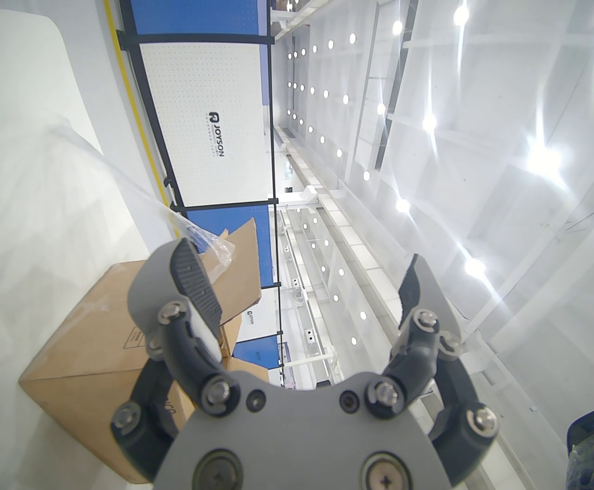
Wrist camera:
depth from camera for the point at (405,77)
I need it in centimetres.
I'd estimate 709cm.
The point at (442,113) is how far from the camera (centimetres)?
Maybe 615cm.
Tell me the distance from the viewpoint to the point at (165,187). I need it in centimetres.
That's 223cm.
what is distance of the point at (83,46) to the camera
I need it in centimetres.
I'd estimate 112cm.
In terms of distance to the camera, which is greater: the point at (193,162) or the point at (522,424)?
The point at (522,424) is the more distant one.
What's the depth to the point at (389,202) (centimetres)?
Around 864cm.
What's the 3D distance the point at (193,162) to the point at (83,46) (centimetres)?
I get 113cm.
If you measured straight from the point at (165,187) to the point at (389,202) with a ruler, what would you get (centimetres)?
Somewhere around 807cm.
